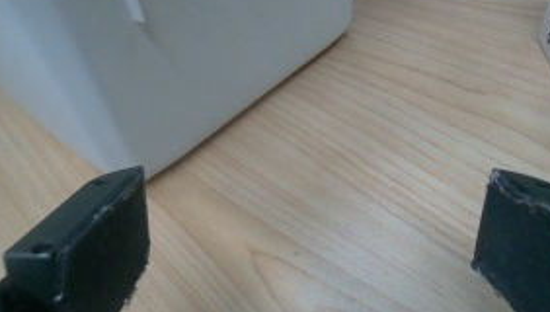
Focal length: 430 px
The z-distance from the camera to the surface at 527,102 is 0.190 meters.
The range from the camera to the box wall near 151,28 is 0.143 meters.
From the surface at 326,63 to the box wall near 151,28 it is 0.109 meters.
